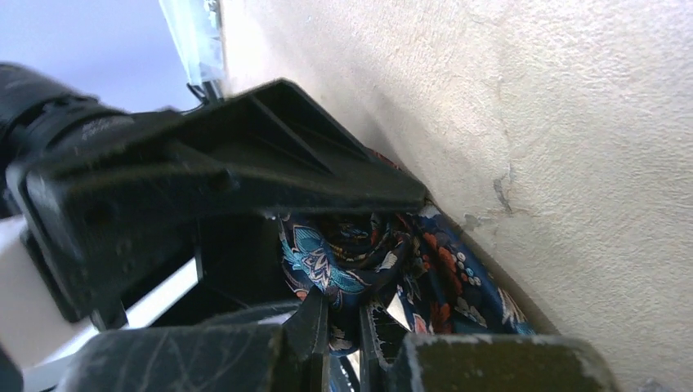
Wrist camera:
Operator: Ranking pixel (x=430, y=139) and pixel (x=529, y=193) by distance from the camera, which comes out farther?
Robot: Pixel (x=430, y=139) is further away.
Operator: distance camera pixel (x=47, y=73)
Robot: The camera is 24.9 in from pixel (x=47, y=73).
Operator: Quick one: depth of pixel (x=61, y=269)?
Robot: Estimated at 4.1 in.
Operator: Distance of pixel (x=408, y=60) from the lens?
Robot: It's roughly 5.5 in from the lens.
Operator: Compute the depth of pixel (x=421, y=287) in camera coordinates.
Robot: Around 5.4 in.
